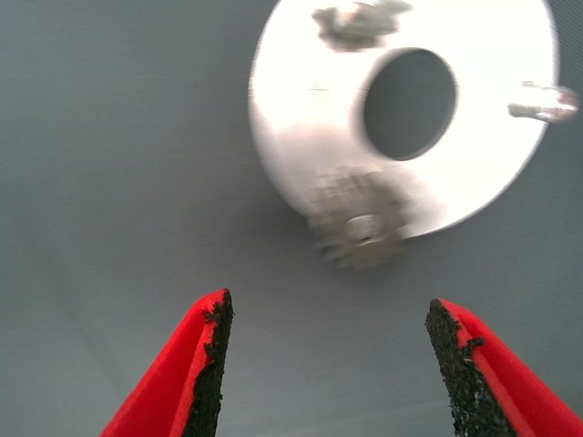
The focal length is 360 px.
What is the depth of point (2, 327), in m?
0.208
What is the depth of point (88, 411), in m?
0.240
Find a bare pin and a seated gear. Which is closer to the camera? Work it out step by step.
Bare pin: at (547, 100), depth ≈ 16.4 cm
Seated gear: at (359, 223), depth ≈ 18.7 cm
Compare the depths: 16.4 < 18.7
Closer to the camera: bare pin
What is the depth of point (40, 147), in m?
0.167
